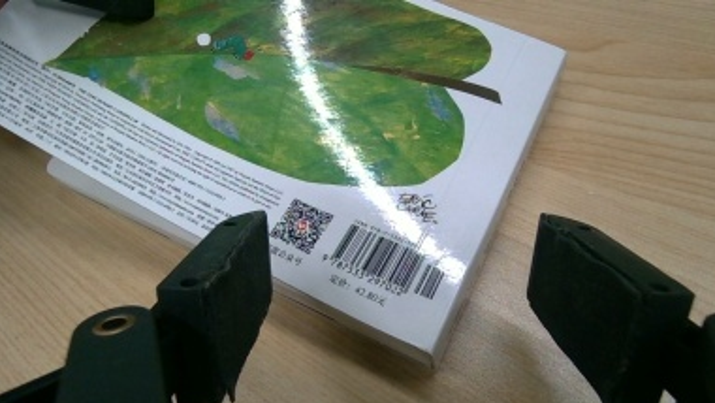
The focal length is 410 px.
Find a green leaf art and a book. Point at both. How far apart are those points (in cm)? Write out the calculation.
Green leaf art: at (303, 81), depth ≈ 14.3 cm
Book: at (341, 115), depth ≈ 13.4 cm
Offset across the image ≈ 2.0 cm
Depth offset = 14.3 - 13.4 = 0.9 cm
Distance = √(offset across the image² + depth offset²) = √(2.0² + 0.9²) = 2.2 cm
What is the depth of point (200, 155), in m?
0.13
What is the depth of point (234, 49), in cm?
15.4
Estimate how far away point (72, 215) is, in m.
0.17
